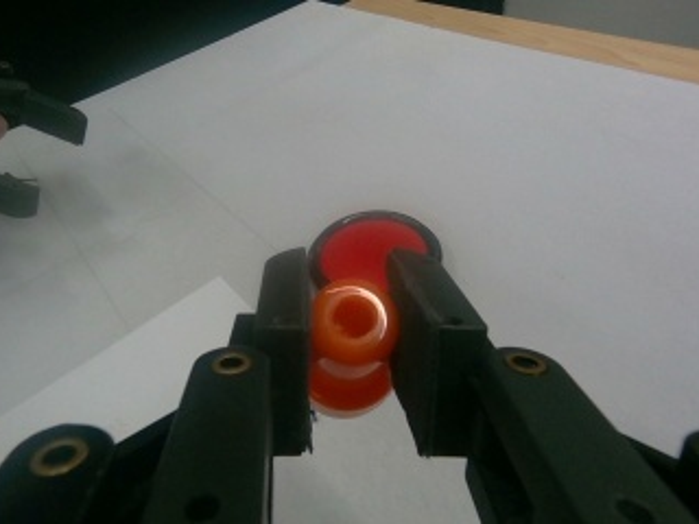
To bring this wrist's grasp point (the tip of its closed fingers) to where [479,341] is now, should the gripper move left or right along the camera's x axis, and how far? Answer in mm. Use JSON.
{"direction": "right", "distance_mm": 21}

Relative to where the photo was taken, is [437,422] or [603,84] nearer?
[437,422]

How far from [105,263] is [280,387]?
10.11 inches

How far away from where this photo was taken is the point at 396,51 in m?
0.448

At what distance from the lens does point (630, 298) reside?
227 millimetres

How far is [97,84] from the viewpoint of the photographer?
49.4 centimetres

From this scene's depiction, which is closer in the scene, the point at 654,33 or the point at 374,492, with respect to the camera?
the point at 374,492

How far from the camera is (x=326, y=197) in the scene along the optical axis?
0.307 m

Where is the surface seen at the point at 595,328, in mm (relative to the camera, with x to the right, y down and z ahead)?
(107, 29, 218)

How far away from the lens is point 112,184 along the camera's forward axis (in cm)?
34.9

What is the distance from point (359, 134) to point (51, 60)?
349mm

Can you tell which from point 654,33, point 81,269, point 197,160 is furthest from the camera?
point 654,33

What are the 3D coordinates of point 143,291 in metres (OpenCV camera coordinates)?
(-0.119, 0.017, 0.265)

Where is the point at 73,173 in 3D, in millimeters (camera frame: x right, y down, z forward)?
(-226, -72, 368)

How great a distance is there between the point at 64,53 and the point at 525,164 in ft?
1.517

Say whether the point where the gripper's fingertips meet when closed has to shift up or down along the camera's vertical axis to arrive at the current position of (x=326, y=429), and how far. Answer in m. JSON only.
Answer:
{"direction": "down", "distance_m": 0.063}

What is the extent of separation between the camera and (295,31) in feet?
1.687

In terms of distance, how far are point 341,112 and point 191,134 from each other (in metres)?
0.127

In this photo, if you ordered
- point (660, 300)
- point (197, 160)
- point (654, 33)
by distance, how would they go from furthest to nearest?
point (654, 33)
point (197, 160)
point (660, 300)

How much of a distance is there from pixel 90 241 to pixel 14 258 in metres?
0.053

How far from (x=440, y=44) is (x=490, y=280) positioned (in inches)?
11.59

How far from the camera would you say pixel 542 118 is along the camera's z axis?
0.341 m

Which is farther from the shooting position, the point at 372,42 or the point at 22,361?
the point at 372,42

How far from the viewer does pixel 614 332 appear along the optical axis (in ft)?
0.707

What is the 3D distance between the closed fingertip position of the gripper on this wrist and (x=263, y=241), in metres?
0.180

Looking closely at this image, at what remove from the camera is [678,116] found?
0.323 meters

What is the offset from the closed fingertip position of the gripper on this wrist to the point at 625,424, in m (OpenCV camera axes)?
(0.105, 0.055, 0.074)
